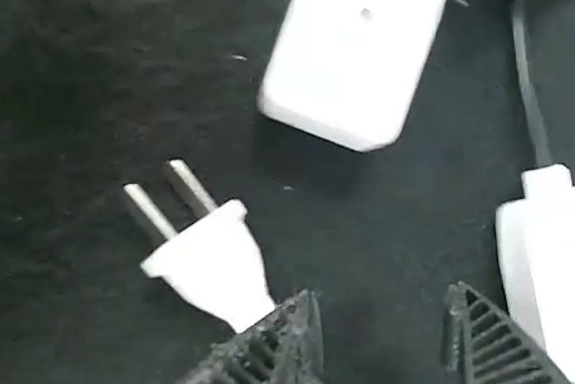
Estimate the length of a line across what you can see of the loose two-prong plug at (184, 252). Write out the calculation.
Real size ≈ 2.6 cm
Edge pixels: (142, 267), (249, 231)
Size in the image = sqrt((249 - 142)^2 + (267 - 231)^2) = 113 px
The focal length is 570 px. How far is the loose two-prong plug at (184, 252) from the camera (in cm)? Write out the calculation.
Distance from the camera = focal length * real size / size in the image = 570 * 2.6 / 113 = 13.1 cm
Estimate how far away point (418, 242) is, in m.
0.151
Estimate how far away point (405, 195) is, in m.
0.148
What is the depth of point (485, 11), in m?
0.146
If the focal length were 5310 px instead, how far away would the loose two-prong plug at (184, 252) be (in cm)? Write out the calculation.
Distance from the camera = focal length * real size / size in the image = 5310 * 2.6 / 113 = 122.2 cm
